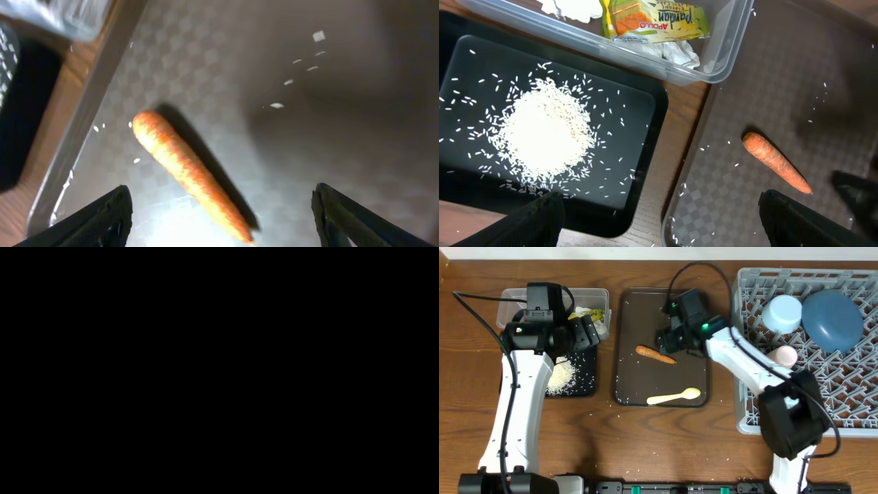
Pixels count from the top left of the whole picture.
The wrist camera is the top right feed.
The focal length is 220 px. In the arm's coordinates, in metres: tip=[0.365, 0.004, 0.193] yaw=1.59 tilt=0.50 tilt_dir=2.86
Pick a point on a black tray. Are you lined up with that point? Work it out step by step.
Black tray: pixel (467, 68)
Spot straight below the gripper: (635, 152)
Error right in the picture ≈ -0.201 m
Error up in the picture ≈ 0.101 m
Picture right, in the arm's axes = (cos(yaw), sin(yaw)) = (cos(1.59), sin(1.59)) = (-0.019, 1.000)
Picture up, in the arm's axes = (-sin(yaw), cos(yaw)) = (-1.000, -0.019)
Move = error right × picture right + error up × picture up = -0.201 × (-0.019, 1.000) + 0.101 × (-1.000, -0.019) = (-0.097, -0.203) m
Target = tip + move = (0.365, 0.004) + (-0.097, -0.203) = (0.268, -0.199) m
Distance to move = √((-0.097)² + (-0.203)²) = 0.225 m
Lined up (within 0.02 m)? 0.225 ≥ 0.02, so no
